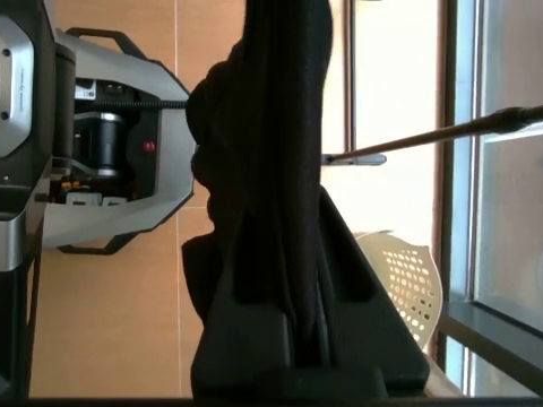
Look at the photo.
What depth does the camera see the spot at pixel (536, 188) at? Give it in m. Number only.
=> 1.120
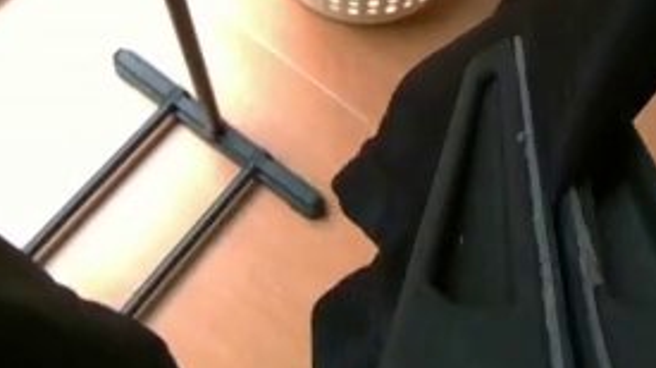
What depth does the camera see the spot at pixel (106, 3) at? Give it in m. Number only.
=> 1.331
